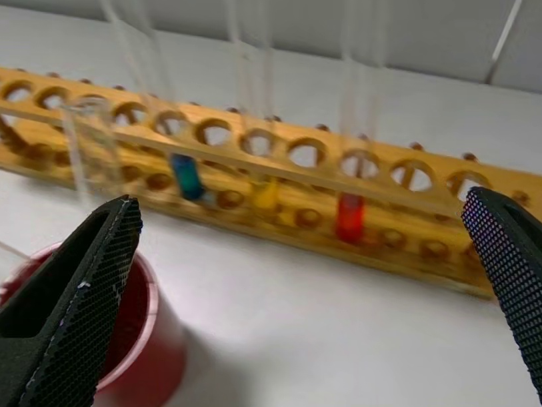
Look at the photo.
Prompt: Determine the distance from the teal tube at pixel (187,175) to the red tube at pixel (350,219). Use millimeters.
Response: 117mm

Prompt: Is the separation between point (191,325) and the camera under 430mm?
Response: yes

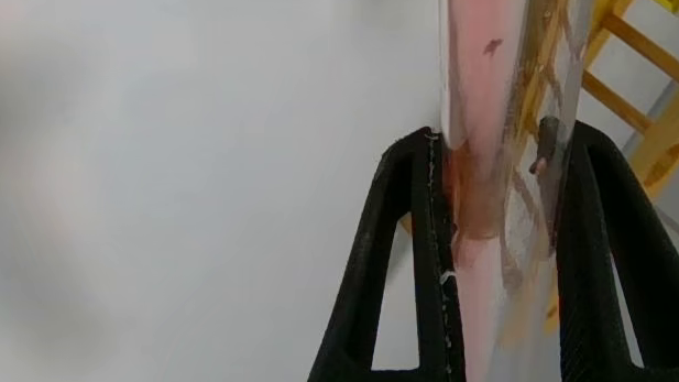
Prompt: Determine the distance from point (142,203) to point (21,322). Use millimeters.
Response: 55mm

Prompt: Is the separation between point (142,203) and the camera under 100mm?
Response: no

